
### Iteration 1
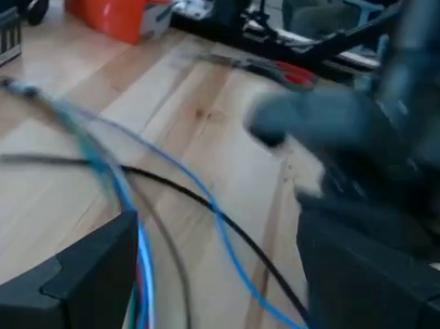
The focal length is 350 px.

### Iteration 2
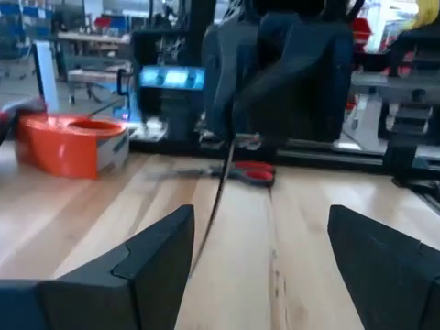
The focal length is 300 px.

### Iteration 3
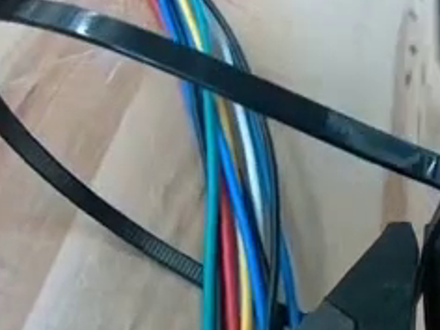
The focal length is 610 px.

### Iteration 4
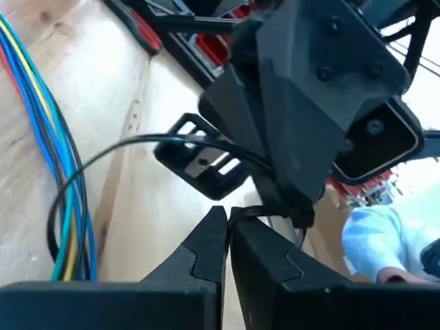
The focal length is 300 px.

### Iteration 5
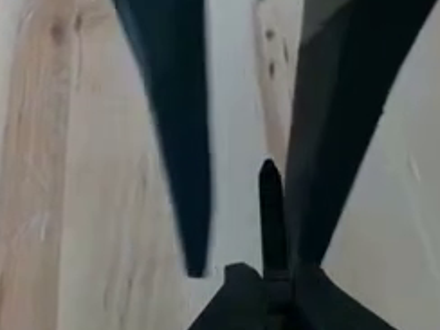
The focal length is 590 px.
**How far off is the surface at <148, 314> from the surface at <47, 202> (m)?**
They're about 0.065 m apart.

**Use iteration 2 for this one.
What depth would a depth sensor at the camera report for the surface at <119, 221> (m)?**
I'd say 0.309 m.

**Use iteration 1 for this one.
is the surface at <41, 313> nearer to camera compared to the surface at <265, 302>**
yep

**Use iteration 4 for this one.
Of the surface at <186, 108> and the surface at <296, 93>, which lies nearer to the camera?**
It looks like the surface at <296, 93> is nearer.

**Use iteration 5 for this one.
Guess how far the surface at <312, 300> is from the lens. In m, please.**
0.088 m from the camera.

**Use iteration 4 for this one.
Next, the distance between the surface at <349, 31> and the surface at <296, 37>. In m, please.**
Around 0.023 m, point to point.

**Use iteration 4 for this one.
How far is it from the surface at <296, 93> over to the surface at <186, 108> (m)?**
roughly 0.294 m

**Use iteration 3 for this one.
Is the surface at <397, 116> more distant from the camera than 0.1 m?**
yep

